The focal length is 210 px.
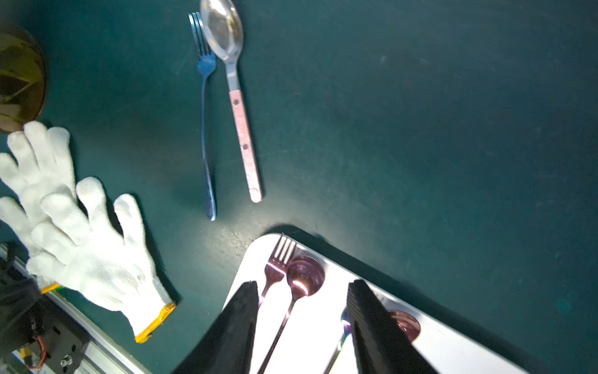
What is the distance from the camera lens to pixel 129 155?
26.6 cm

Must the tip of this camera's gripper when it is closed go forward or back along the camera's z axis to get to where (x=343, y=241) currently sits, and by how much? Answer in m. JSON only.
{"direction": "forward", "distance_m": 0.129}

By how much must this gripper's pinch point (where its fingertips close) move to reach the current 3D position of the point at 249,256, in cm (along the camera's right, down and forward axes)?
(-5.8, 2.9, 13.7)

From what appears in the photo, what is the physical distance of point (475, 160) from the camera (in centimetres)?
20.0

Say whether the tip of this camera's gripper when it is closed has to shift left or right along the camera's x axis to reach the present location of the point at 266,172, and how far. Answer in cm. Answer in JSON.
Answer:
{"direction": "left", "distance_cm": 4.1}

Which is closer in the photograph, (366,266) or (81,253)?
(366,266)

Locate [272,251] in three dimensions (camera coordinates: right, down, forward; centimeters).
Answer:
(-2.8, 7.4, 23.0)

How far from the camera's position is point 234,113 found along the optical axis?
0.749ft

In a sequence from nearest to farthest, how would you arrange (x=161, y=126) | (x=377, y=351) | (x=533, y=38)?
(x=377, y=351)
(x=533, y=38)
(x=161, y=126)

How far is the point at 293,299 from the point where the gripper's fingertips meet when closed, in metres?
0.151

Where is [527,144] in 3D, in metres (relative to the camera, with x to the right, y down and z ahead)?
(0.211, -0.030, 0.192)

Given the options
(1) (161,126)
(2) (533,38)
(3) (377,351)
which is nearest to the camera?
(3) (377,351)

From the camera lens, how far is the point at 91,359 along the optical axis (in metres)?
0.292

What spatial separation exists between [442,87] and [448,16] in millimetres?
62

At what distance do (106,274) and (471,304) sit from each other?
16.33 inches

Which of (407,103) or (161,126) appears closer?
(407,103)

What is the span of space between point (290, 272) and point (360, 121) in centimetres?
16.4

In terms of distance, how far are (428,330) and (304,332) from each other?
0.127 metres

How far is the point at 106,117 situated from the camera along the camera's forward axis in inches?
10.65

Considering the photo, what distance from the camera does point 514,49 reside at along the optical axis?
7.53 inches

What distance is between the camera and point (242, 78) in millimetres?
237

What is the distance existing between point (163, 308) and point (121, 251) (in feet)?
0.284

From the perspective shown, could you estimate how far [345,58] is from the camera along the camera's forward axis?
8.55 inches

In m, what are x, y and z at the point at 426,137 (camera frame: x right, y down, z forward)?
(0.127, -0.038, 0.207)

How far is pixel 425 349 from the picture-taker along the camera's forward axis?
0.211 meters

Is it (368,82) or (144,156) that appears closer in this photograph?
(368,82)

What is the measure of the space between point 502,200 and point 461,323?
0.119 meters
